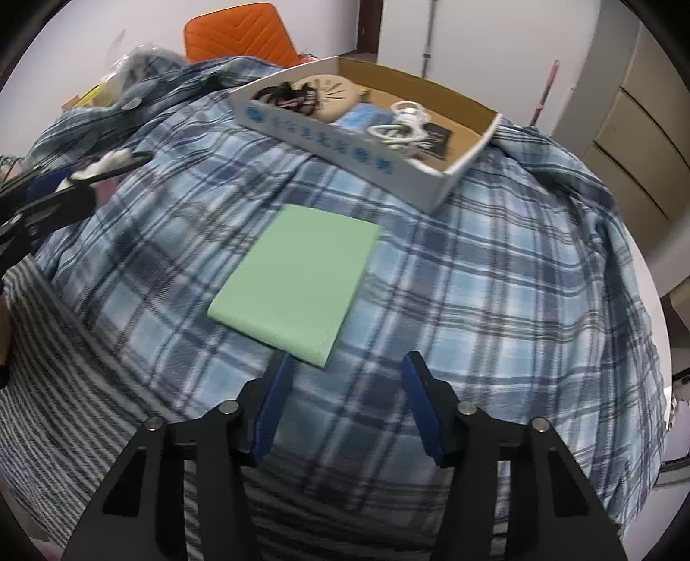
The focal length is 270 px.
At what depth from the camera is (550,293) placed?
0.156m

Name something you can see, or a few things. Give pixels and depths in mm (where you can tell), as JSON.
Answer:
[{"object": "striped cloth", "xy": [65, 367]}, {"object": "folded green cloth", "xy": [298, 276], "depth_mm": 144}]

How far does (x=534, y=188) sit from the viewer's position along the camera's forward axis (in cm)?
21.9

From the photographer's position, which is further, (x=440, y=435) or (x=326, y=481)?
(x=326, y=481)

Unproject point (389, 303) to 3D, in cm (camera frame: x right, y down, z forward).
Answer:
(2.5, 0.8, 14.8)

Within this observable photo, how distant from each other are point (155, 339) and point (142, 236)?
9.5 cm

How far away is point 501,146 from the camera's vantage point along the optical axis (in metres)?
0.240

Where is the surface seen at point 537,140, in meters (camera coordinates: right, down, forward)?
(0.221, -0.169, 0.207)

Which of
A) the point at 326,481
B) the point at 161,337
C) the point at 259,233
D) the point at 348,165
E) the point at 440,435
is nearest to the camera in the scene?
the point at 440,435

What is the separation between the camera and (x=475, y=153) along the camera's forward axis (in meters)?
0.168

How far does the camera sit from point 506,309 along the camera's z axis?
14.9 cm

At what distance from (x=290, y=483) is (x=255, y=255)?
12.7 cm

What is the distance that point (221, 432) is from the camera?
0.207 feet

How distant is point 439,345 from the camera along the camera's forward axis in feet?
0.449

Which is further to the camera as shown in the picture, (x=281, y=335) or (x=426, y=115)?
(x=426, y=115)

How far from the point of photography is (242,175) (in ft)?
0.616

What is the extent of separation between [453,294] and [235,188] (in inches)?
6.64

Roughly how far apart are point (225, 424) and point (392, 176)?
0.176m
